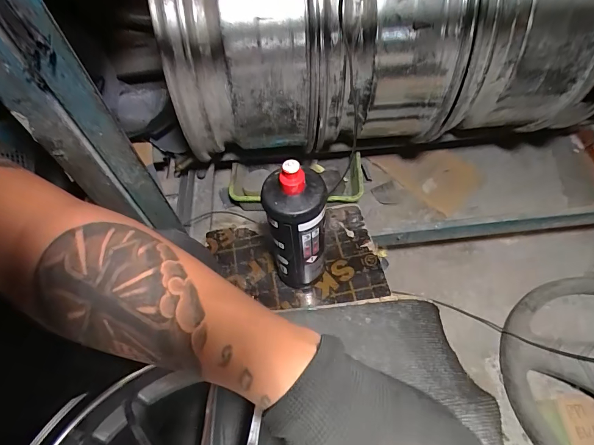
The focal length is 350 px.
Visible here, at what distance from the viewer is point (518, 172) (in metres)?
0.95

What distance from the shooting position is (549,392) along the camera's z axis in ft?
2.19

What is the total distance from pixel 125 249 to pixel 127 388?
0.23 meters

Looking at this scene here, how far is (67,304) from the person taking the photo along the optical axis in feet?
0.73

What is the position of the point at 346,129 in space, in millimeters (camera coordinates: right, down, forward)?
(100, -187, 707)

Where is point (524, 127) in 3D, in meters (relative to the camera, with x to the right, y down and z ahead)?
(0.481, -0.201, 0.744)

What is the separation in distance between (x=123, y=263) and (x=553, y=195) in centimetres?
105.3

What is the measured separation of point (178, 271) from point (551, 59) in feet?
2.16

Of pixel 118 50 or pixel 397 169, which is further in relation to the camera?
pixel 118 50

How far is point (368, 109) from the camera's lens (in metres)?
0.66

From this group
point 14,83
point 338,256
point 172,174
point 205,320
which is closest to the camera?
point 205,320

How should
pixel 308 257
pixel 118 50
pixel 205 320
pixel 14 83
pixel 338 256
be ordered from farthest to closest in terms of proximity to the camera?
pixel 118 50, pixel 338 256, pixel 308 257, pixel 14 83, pixel 205 320

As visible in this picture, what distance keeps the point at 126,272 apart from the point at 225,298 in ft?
0.22

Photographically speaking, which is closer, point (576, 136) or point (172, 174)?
point (172, 174)

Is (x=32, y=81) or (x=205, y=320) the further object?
(x=32, y=81)

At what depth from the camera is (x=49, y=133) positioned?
39.7cm

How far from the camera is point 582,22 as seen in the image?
20.95 inches

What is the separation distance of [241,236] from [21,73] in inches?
16.24

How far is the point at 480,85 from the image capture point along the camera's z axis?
58.8 centimetres

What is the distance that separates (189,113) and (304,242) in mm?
293

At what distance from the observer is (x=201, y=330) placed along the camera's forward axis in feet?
0.66

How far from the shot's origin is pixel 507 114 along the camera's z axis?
2.242 feet

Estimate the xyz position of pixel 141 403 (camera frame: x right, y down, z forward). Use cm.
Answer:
(-16.5, 19.2, 37.4)
